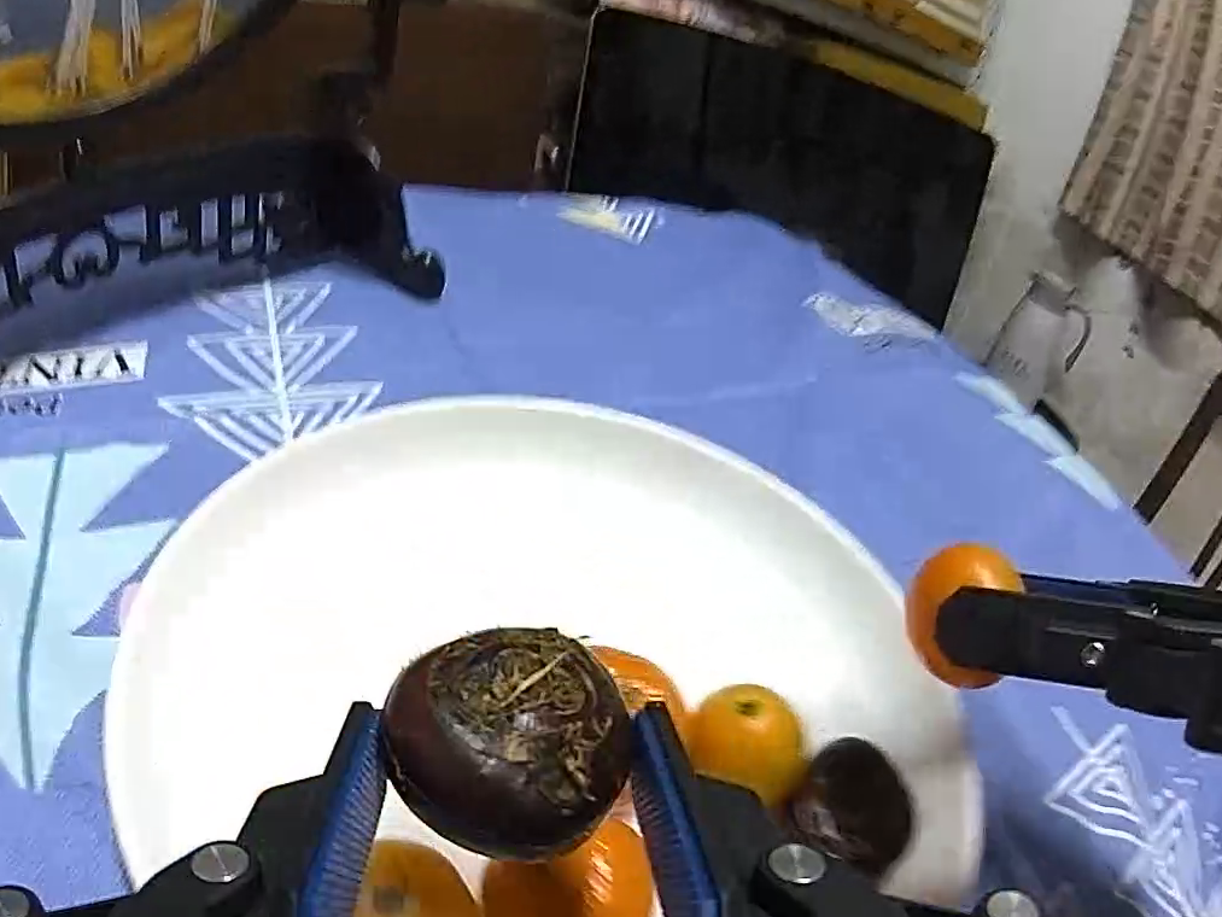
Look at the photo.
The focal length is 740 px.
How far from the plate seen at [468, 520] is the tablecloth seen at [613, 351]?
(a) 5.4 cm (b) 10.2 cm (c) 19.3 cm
(c)
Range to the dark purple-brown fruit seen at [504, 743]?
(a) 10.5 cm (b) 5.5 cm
(a)
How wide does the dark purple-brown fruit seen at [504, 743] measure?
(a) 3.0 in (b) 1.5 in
(b)
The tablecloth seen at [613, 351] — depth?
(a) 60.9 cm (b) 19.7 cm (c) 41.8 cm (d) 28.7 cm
(c)
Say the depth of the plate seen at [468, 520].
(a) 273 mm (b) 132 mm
(a)
